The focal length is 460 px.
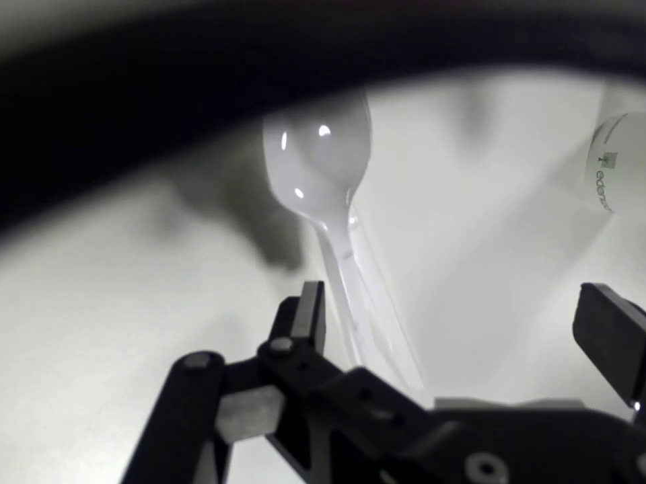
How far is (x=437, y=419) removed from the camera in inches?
3.22

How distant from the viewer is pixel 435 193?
19.3cm

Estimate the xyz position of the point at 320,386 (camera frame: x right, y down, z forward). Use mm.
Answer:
(0, 29, 93)

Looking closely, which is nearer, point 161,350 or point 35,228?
point 35,228

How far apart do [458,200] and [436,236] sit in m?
0.02

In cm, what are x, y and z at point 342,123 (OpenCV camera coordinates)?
(0.7, -4.2, 16.3)

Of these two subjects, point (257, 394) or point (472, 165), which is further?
point (472, 165)

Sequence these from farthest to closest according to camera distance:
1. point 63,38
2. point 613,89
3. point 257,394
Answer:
point 613,89, point 63,38, point 257,394

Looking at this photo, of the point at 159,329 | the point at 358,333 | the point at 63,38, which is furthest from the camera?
the point at 358,333

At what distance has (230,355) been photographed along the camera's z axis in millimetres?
168

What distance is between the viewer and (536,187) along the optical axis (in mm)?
223

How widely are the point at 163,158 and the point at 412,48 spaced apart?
100 millimetres

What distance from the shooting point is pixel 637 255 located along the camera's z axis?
28.3 centimetres

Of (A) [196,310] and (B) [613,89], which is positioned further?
(B) [613,89]

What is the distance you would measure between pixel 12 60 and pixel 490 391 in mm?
244

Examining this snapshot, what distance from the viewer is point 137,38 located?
0.444 feet

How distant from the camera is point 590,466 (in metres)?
0.07

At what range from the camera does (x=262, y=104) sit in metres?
0.15

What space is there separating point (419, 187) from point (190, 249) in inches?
3.70

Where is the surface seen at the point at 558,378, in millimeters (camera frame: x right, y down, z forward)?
(144, 84, 272)

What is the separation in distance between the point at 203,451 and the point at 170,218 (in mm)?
83

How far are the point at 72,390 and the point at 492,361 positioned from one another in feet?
0.62

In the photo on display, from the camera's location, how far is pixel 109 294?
0.476 ft
